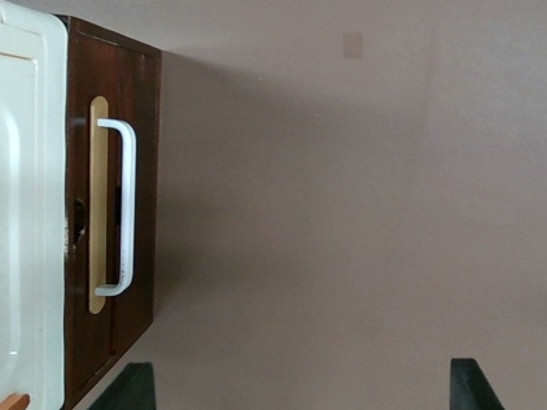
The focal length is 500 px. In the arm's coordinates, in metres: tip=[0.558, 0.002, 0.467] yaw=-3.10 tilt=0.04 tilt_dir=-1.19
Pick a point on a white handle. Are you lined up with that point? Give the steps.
White handle: pixel (130, 140)
Spot straight below the gripper: (329, 177)
Offset right in the picture ≈ -0.182 m
Offset up in the picture ≈ 0.054 m
Picture right, in the arm's axes = (cos(yaw), sin(yaw)) = (cos(-3.10), sin(-3.10)) = (-0.999, -0.042)
Picture up, in the arm's axes = (-sin(yaw), cos(yaw)) = (0.042, -0.999)
Move = offset right * picture right + offset up * picture up = -0.182 * (-0.999, -0.042) + 0.054 * (0.042, -0.999) = (0.184, -0.046) m
Target = tip + move = (0.558, 0.002) + (0.184, -0.046) = (0.742, -0.044) m
Length of the move = sqrt(0.184^2 + (-0.046)^2) = 0.190 m
Lined up (within 0.02 m)? 0.190 >= 0.02, so no
